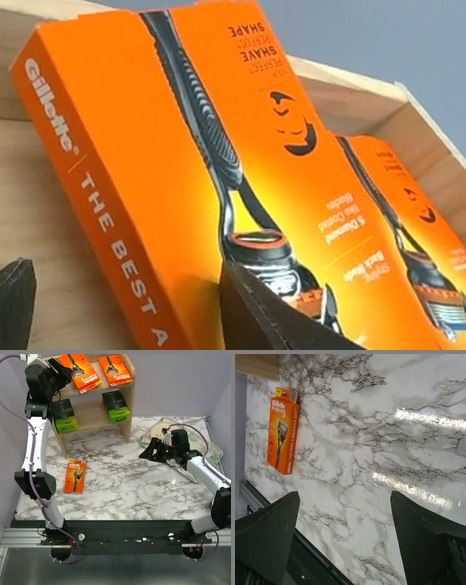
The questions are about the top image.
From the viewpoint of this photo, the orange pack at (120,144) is 6 in away.
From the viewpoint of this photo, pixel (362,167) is 13 in away.
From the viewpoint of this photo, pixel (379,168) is 13 in away.
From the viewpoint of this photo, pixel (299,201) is 8 in away.
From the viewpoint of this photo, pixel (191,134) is 7 in away.
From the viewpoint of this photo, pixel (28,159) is 8 in away.
